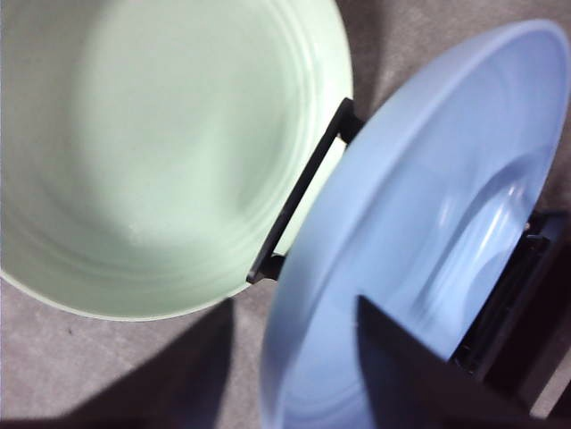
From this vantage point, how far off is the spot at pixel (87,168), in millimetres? 188 millimetres
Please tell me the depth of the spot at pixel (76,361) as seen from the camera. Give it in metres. 0.287 metres
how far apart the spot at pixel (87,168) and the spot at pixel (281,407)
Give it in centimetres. 14.1 centimetres
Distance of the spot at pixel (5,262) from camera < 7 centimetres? No
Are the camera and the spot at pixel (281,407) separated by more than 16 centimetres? No
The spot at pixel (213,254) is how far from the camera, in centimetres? 24.3 centimetres
